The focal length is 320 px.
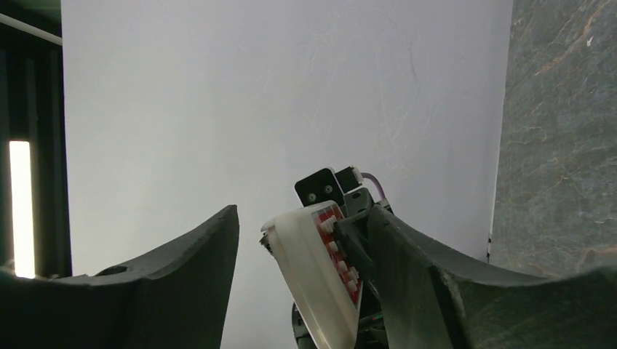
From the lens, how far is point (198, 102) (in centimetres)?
68.8

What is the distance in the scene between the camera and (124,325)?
0.06 metres

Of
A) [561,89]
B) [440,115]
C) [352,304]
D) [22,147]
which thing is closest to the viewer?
[352,304]

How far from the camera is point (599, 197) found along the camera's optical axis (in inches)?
13.44

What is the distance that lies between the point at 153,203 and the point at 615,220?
2.562 feet

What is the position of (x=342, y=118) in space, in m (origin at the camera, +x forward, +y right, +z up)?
(0.662, 0.074, 0.119)

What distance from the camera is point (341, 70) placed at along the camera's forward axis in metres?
0.65

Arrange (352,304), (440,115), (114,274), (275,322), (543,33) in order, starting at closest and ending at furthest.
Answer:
(114,274)
(352,304)
(543,33)
(440,115)
(275,322)

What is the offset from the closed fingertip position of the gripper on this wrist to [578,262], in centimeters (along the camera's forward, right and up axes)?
(21.7, 32.0, -8.5)

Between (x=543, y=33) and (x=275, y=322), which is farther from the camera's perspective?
(x=275, y=322)

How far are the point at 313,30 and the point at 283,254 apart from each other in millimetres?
634

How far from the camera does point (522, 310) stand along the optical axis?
1.91 inches

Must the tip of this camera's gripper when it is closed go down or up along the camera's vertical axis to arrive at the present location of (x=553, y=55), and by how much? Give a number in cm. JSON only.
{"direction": "up", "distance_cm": 18.1}

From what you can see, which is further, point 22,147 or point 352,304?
point 22,147

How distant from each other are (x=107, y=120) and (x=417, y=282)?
80.9 centimetres

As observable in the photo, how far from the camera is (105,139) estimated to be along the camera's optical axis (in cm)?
71.7

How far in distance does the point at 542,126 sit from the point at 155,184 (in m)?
0.74

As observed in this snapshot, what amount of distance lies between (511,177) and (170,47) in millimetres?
716

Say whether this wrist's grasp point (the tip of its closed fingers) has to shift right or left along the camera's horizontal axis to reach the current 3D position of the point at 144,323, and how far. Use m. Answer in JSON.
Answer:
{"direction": "left", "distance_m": 0.031}

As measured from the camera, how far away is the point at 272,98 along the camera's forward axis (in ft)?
2.21

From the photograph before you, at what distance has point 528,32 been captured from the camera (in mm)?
487

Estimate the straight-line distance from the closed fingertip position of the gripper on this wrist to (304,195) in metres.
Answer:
0.15

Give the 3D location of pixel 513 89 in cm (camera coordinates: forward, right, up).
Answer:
(52.2, 34.6, 14.5)

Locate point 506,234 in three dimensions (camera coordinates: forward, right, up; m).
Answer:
(0.522, 0.334, -0.099)

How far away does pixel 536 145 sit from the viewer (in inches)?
17.79

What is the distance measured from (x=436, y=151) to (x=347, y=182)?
0.41 metres

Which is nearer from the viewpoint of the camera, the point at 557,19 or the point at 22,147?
the point at 557,19
